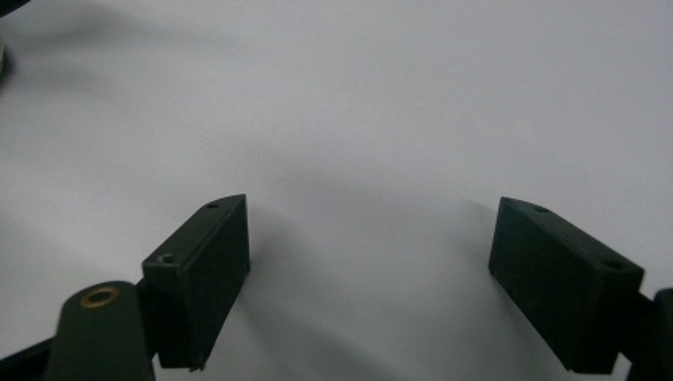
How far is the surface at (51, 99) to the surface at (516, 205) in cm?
Approx. 17.0 centimetres.

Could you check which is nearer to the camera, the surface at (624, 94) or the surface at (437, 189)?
The surface at (437, 189).

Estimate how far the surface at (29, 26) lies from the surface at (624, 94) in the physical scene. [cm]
Approx. 26.1 centimetres.

